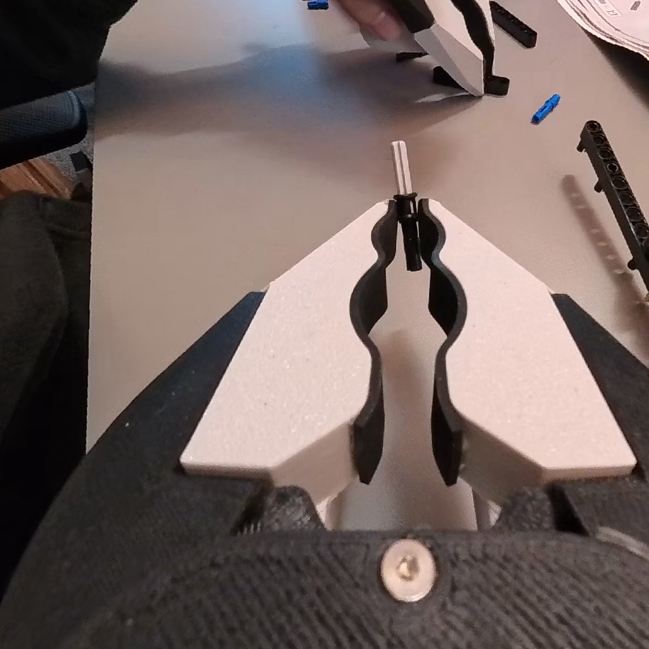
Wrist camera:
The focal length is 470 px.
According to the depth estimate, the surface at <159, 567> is 2.3 inches from the camera.
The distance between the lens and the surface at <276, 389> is 3.1 inches.
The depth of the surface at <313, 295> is 3.8 inches.
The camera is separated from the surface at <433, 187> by 8.8 inches.
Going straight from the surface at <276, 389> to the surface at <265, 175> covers 7.7 inches.
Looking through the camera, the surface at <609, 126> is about 8.6 inches away.
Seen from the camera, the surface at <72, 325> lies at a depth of 9.2 inches.
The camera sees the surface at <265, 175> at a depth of 9.8 inches.
